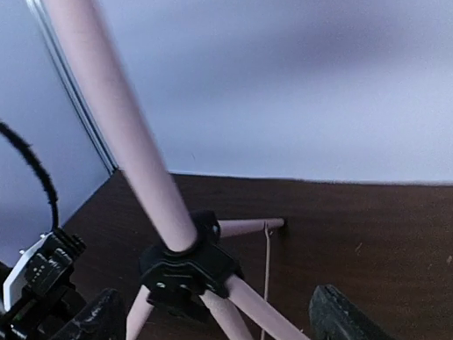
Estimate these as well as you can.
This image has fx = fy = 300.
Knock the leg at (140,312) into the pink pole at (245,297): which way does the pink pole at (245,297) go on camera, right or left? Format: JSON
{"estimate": "right"}
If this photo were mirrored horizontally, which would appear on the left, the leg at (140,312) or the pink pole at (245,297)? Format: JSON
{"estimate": "the pink pole"}
